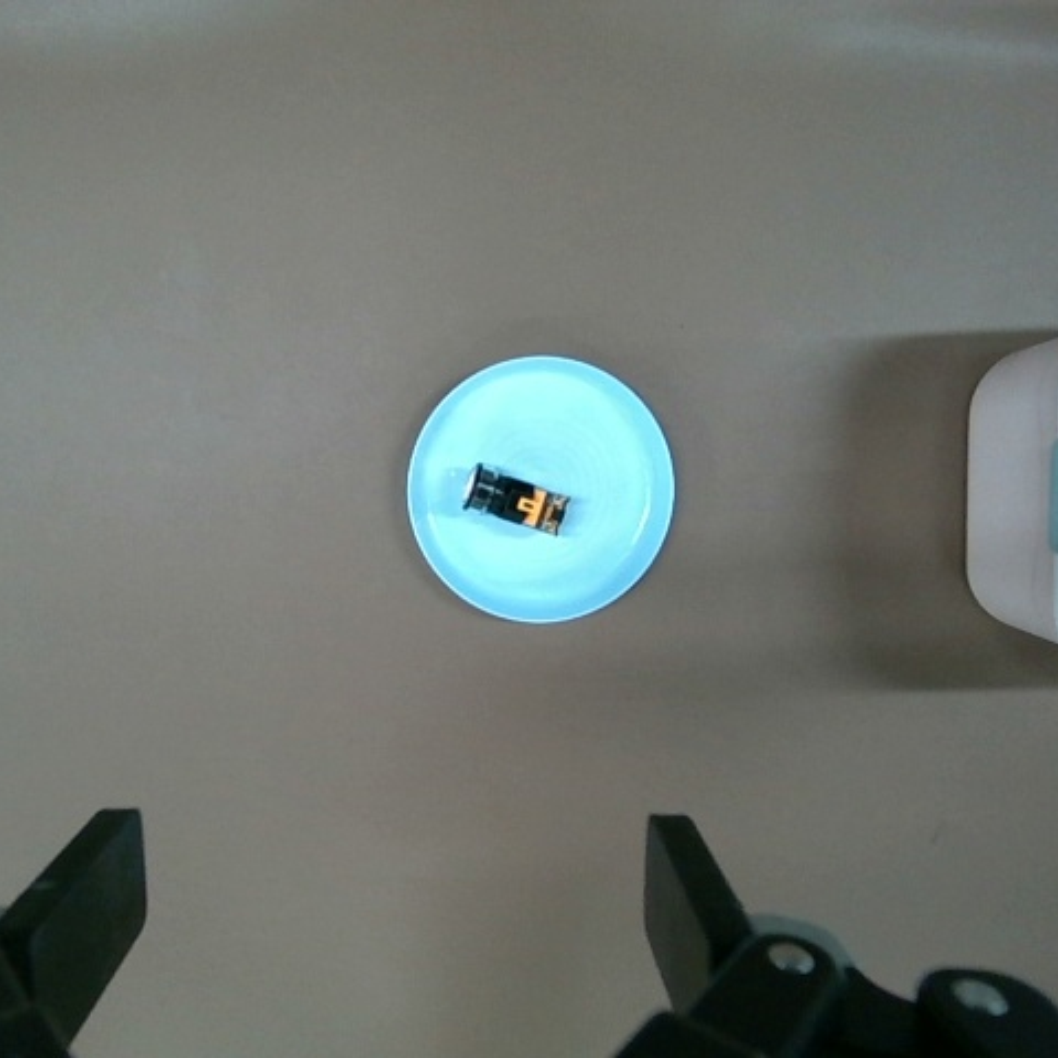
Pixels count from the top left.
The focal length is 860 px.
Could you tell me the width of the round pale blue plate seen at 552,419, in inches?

7.4 in

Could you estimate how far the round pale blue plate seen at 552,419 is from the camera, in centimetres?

60.7 cm

